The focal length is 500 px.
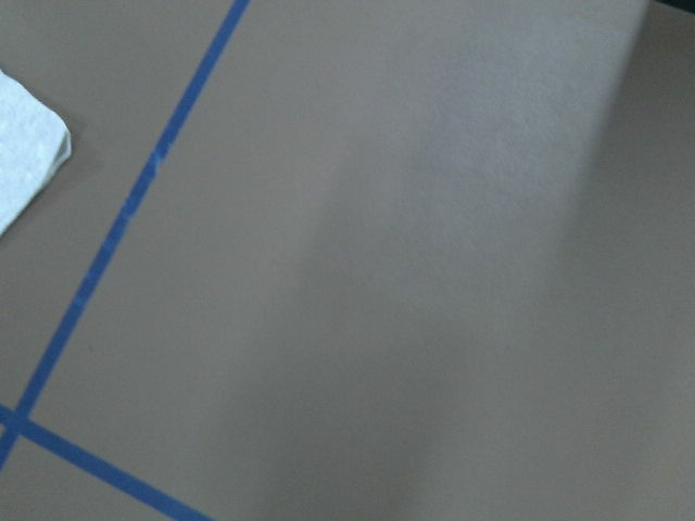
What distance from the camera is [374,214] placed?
1.017 feet

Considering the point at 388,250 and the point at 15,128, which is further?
the point at 15,128

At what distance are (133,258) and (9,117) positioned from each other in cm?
13.3

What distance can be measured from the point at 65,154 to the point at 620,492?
1.287ft

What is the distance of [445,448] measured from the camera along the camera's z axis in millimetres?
283

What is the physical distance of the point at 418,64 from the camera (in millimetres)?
327

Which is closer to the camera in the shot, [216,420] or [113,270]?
[216,420]

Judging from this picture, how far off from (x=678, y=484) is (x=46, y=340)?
0.38m

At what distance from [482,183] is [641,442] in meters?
0.17

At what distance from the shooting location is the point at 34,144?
328mm

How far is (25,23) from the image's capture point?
0.35 m

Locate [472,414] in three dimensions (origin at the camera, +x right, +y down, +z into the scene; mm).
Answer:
(70, 88, 285)

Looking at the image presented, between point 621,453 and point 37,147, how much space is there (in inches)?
15.80

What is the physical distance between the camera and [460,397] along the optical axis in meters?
0.29

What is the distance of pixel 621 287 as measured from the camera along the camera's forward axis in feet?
0.96

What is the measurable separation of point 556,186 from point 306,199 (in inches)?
6.04

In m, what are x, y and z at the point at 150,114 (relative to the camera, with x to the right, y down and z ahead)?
(-0.132, -0.096, 0.333)

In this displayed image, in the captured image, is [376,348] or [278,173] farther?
[278,173]

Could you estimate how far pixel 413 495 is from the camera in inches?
11.00

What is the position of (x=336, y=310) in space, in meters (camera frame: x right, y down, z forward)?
(-0.008, 0.031, 0.301)

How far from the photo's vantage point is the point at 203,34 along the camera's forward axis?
0.34 meters
